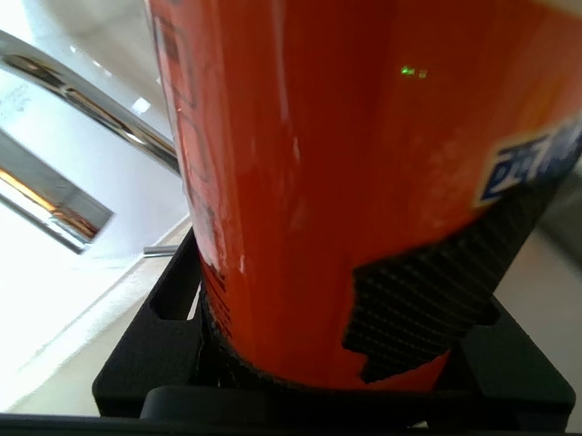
sensor-to-spot at (25,279) distance (cm) ... 46.7
point-to-point distance the spot at (81,66)–the spot at (131,281) (cm) ... 28.9
the spot at (162,237) vs the spot at (35,358) closest ... spot at (162,237)
